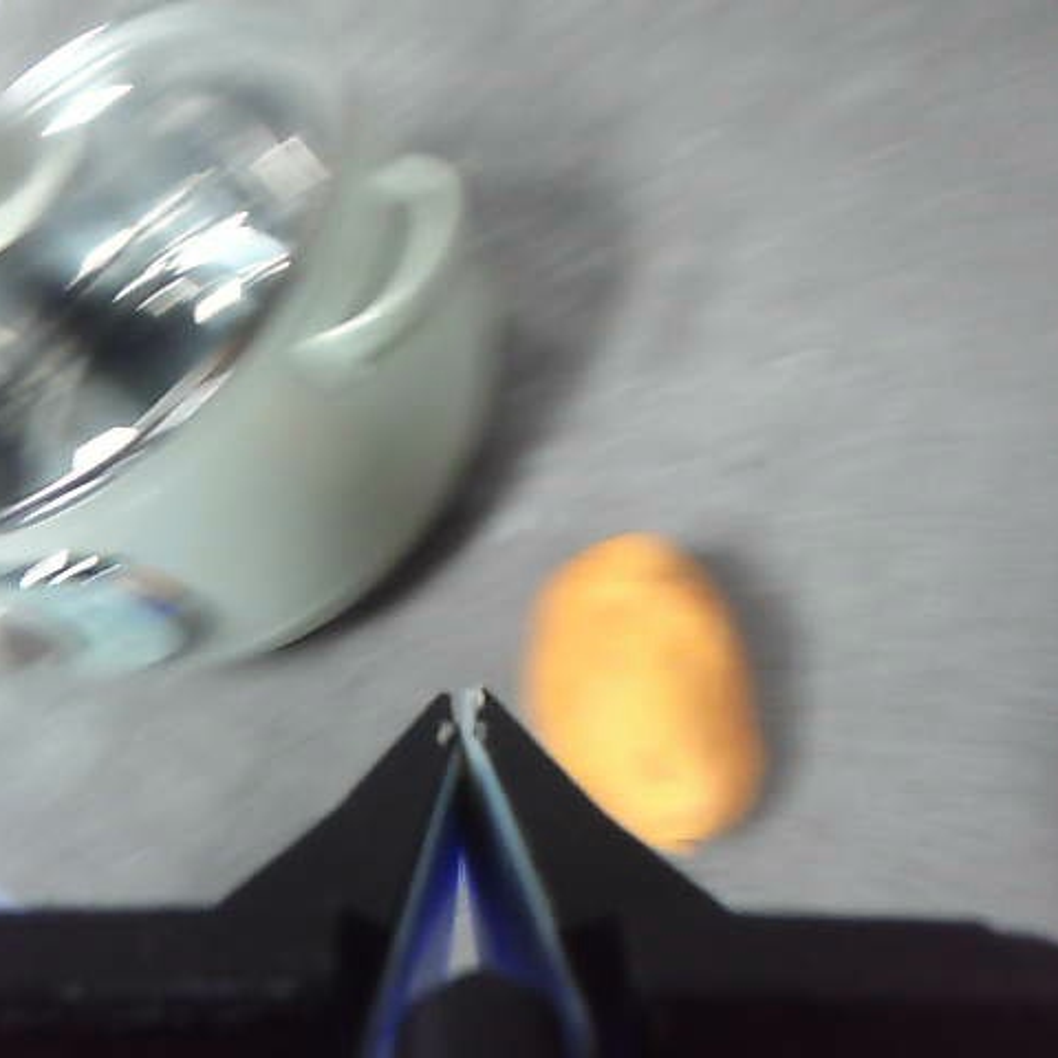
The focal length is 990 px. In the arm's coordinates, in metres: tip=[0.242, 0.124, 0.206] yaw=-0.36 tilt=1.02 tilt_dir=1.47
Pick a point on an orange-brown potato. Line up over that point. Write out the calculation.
Orange-brown potato: at (635, 660)
Spot straight below the gripper: (726, 976)
Offset right in the image ≈ -0.006 m
Offset up in the image ≈ 0.077 m
Image right, in the arm's axes = (cos(yaw), sin(yaw)) = (cos(-0.36), sin(-0.36)) = (0.936, -0.352)
Image up, in the arm's axes = (-sin(yaw), cos(yaw)) = (0.352, 0.936)
Move = offset right · image right + offset up · image up = -0.006 · (0.936, -0.352) + 0.077 · (0.352, 0.936) = (0.021, 0.074) m
Goal = tip + move = (0.242, 0.124) + (0.021, 0.074) = (0.263, 0.198) m
Distance to move = √(0.021² + 0.074²) = 0.077 m
Lined up to begin with (within 0.02 m)? 0.077 ≥ 0.02, so no
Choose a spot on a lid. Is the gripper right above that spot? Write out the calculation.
Lid: at (67, 274)
Spot straight below the gripper: (726, 976)
Offset right in the image ≈ -0.233 m
Offset up in the image ≈ 0.286 m
Image right, in the arm's axes = (cos(yaw), sin(yaw)) = (cos(-0.36), sin(-0.36)) = (0.936, -0.352)
Image up, in the arm's axes = (-sin(yaw), cos(yaw)) = (0.352, 0.936)
Move = offset right · image right + offset up · image up = -0.233 · (0.936, -0.352) + 0.286 · (0.352, 0.936) = (-0.117, 0.350) m
Goal = tip + move = (0.242, 0.124) + (-0.117, 0.350) = (0.125, 0.474) m
Distance to move = √((-0.117)² + 0.350²) = 0.369 m
Lined up (within 0.02 m)? 0.369 ≥ 0.02, so no
